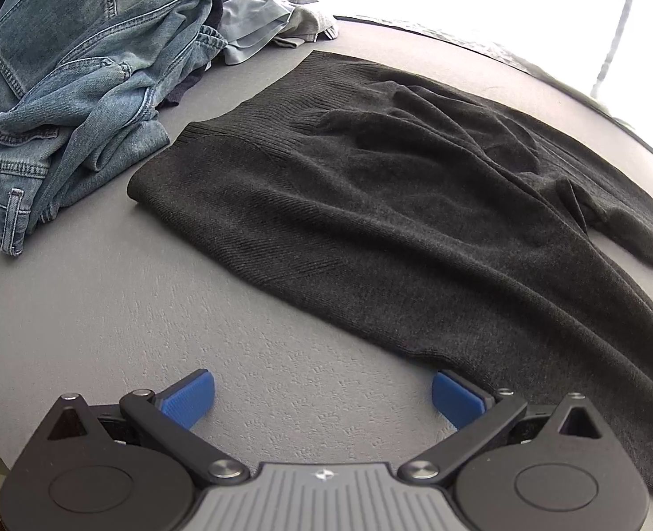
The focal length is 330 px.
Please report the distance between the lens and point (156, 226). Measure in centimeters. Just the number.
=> 20.0
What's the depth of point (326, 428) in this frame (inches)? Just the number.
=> 5.3
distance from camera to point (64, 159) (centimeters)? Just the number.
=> 18.6
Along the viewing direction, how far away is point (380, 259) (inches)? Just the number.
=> 7.0
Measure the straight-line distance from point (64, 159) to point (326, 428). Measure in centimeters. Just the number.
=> 25.9
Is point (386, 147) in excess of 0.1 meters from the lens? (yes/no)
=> Yes.
